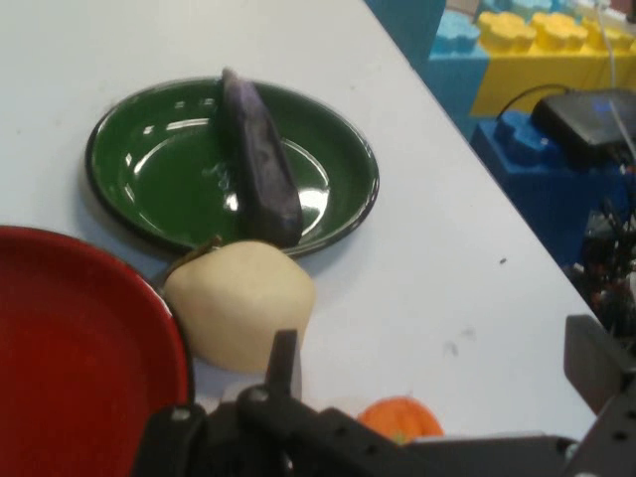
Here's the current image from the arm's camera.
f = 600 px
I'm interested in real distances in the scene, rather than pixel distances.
The estimated distance from the spot at (x=122, y=86) to the spot at (x=426, y=127) is twelve inches.
The segment joining the spot at (x=500, y=153) and the spot at (x=175, y=324) has a length of thirty-four inches.
Measured from the camera, the farther of the spot at (x=500, y=153) and the spot at (x=122, y=86) is the spot at (x=500, y=153).
Of the two, the spot at (x=426, y=127) and the spot at (x=175, y=324), the one nearest the camera is the spot at (x=175, y=324).
Comparing the spot at (x=106, y=201) with the spot at (x=467, y=212), the object at greater depth is the spot at (x=467, y=212).
The distance from the camera to the spot at (x=22, y=190) is eighteen inches.
Taking depth into account, the spot at (x=106, y=201) and the spot at (x=22, y=190) are three inches apart.
